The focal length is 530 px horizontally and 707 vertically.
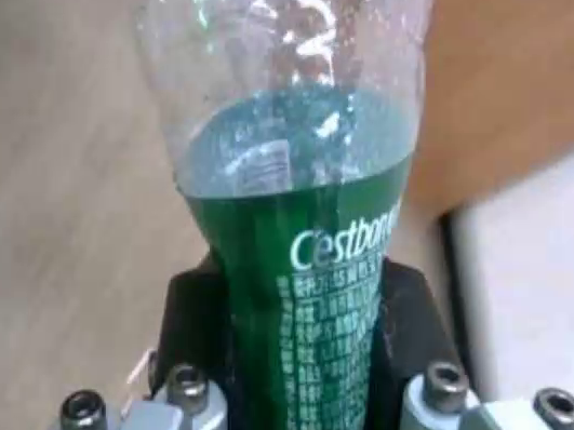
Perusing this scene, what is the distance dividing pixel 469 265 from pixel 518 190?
95mm

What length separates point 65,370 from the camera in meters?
0.38

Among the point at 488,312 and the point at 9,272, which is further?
the point at 488,312

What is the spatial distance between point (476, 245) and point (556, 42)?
0.23 metres

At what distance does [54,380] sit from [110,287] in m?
0.08

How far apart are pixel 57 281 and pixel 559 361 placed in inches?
22.11

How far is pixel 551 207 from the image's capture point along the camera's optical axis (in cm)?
69.3

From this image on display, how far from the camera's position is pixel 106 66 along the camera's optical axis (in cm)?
50.6

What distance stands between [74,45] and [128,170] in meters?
0.10

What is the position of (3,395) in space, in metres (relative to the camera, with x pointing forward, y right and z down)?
(0.340, -0.196, 0.094)

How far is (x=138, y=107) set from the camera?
1.700ft

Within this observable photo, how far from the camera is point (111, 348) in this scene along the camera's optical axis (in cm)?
41.1

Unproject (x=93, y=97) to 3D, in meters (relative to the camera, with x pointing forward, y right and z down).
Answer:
(0.484, -0.181, -0.082)

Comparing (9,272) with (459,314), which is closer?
(9,272)

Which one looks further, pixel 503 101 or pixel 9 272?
pixel 503 101

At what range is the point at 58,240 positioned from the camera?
0.41m

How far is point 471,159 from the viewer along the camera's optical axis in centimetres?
71.9

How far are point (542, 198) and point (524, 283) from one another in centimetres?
8.5

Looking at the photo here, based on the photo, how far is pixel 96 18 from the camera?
0.52 m

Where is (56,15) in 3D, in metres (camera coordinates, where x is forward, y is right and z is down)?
(0.483, -0.215, -0.139)

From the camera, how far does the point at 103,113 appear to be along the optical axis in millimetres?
485
